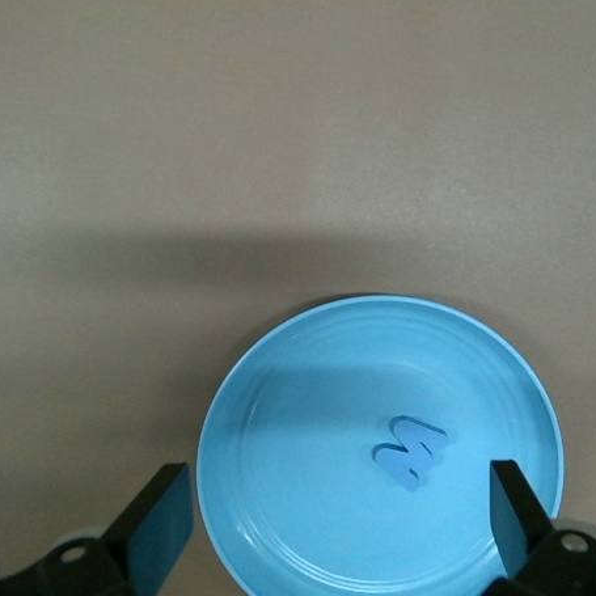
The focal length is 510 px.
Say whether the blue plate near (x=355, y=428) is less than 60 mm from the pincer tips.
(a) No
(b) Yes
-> (a)
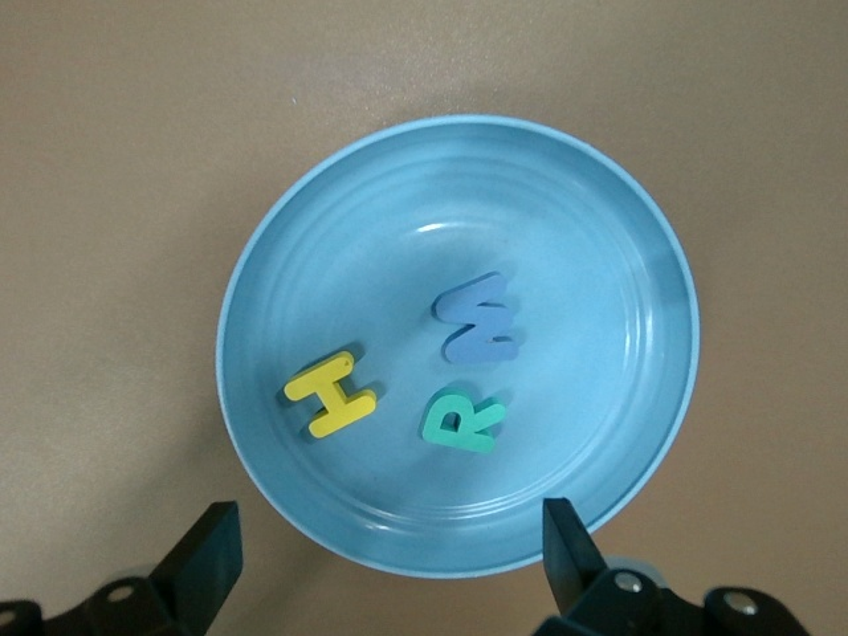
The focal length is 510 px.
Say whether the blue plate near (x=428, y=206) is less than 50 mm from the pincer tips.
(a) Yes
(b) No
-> (b)
